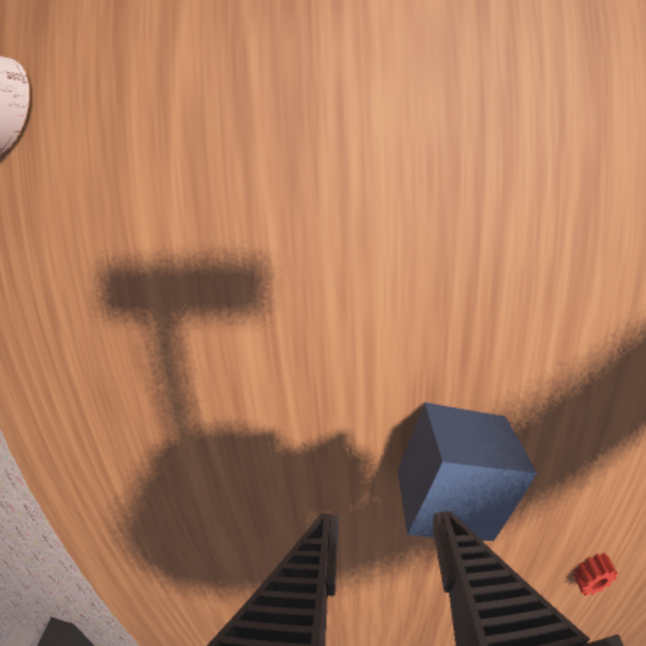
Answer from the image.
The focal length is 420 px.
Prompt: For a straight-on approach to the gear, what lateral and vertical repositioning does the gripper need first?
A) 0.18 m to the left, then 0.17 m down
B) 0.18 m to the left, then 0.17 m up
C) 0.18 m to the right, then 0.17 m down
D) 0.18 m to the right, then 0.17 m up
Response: C

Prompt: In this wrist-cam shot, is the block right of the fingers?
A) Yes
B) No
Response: A

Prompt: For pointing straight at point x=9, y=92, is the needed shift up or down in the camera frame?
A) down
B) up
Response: B

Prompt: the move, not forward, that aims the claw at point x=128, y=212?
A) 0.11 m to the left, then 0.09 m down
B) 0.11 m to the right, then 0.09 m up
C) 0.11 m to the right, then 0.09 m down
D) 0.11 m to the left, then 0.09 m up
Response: D

